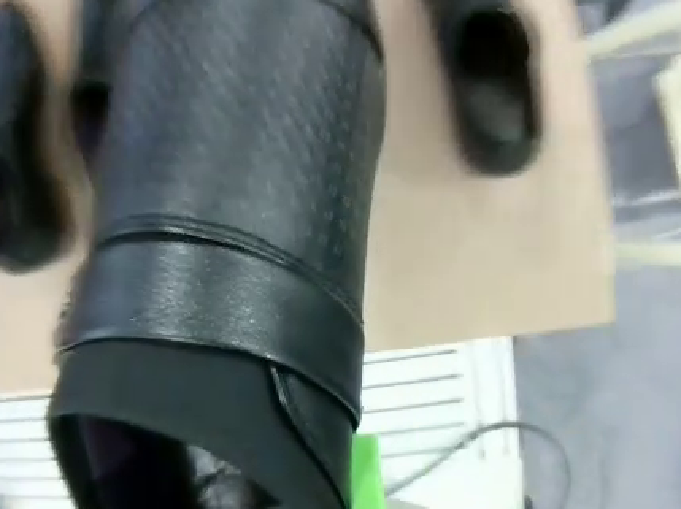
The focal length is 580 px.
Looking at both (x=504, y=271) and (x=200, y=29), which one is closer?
(x=200, y=29)

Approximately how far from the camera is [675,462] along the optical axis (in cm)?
139.7

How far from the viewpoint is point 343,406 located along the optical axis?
111 mm

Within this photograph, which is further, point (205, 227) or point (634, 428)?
point (634, 428)

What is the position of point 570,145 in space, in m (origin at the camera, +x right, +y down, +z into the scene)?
(0.199, -0.098, 0.472)

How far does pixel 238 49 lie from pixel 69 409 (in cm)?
8.1

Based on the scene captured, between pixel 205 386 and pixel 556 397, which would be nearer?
pixel 205 386

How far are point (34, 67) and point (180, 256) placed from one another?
46.2 centimetres

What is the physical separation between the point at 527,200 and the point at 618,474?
1.29 metres

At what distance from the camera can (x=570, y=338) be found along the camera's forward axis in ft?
4.50

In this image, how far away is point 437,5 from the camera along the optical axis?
16.05 inches

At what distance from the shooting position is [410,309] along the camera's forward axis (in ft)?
1.63

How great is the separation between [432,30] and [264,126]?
15.69 inches

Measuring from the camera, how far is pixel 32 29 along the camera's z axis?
1.513ft

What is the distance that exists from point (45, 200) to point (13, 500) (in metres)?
0.52

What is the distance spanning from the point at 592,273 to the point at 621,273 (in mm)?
1001

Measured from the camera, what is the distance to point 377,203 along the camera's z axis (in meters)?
0.49

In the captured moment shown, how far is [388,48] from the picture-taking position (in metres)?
0.47

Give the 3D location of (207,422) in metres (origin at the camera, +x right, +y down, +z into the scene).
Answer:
(-0.022, 0.028, 0.092)

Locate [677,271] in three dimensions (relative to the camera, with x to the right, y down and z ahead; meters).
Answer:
(0.889, 0.028, 1.351)

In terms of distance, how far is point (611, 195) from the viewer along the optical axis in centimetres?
130.4

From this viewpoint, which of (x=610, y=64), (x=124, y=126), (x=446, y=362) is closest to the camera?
(x=124, y=126)

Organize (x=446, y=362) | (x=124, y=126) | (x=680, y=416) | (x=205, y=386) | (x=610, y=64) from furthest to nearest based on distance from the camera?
(x=680, y=416)
(x=610, y=64)
(x=446, y=362)
(x=124, y=126)
(x=205, y=386)
